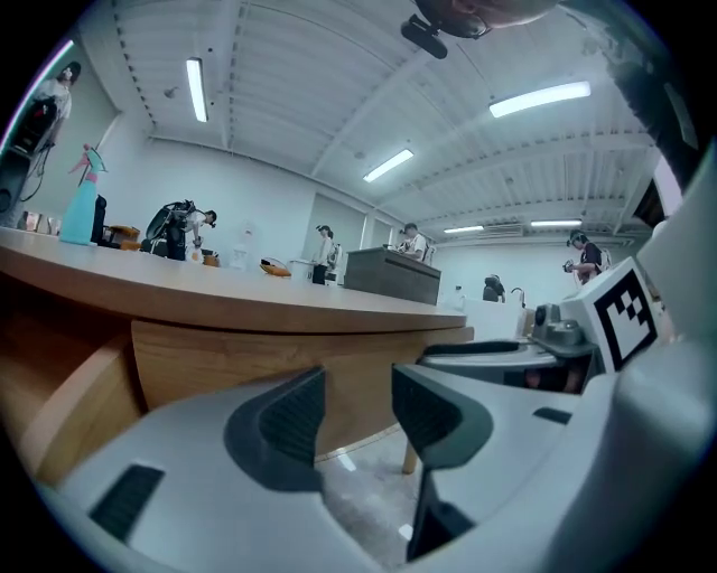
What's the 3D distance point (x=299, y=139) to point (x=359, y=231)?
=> It's about 246.5cm.
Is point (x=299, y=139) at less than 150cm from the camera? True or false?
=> False.
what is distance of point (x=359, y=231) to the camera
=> Depth: 422.5cm.
